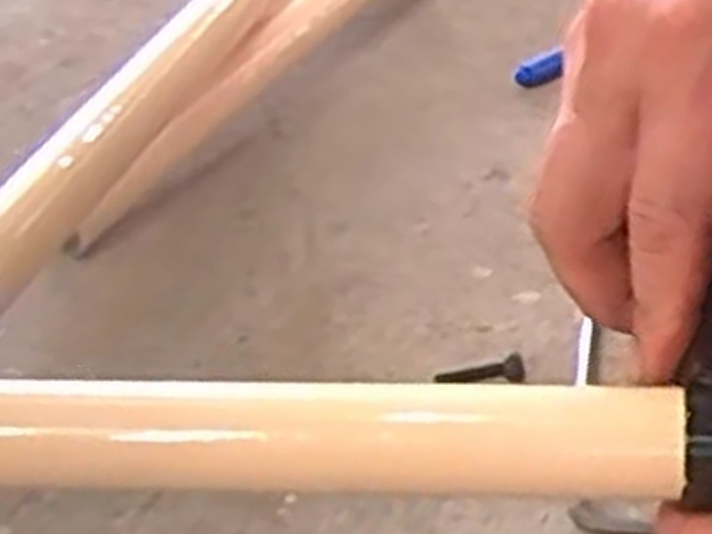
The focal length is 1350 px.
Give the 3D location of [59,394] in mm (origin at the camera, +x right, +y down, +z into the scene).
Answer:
(-78, 34, 367)

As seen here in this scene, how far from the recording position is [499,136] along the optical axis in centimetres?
60.6

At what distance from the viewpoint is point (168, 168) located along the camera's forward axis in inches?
23.46

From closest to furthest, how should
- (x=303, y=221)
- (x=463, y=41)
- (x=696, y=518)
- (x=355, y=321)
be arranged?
(x=696, y=518)
(x=355, y=321)
(x=303, y=221)
(x=463, y=41)

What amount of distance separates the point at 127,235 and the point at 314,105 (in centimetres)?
12.8

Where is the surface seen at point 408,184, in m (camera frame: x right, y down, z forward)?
(0.023, -0.035, 0.581)

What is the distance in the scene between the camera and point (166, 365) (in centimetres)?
49.9

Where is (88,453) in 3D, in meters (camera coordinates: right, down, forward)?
(-0.069, 0.048, 0.361)

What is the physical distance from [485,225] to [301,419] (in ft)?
0.715

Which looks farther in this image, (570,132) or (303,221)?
(303,221)

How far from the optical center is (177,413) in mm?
358

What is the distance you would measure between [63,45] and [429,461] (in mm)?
495

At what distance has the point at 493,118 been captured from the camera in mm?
626

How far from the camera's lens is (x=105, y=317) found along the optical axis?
0.530m

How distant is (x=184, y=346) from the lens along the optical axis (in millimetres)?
506

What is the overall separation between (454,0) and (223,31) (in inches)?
6.91

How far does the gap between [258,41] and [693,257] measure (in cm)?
35.0

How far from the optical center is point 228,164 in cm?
61.3

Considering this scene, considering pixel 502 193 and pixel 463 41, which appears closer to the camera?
pixel 502 193

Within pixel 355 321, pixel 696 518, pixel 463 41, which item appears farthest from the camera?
pixel 463 41

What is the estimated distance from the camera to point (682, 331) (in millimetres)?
341

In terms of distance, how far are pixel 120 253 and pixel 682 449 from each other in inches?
12.19
